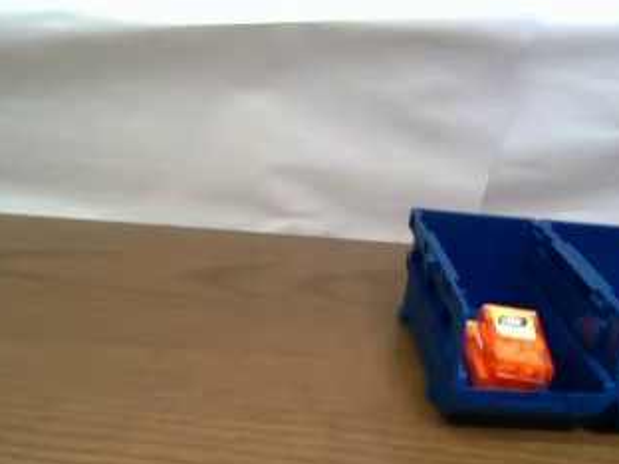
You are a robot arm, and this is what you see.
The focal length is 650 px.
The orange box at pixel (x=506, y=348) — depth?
39.4 cm
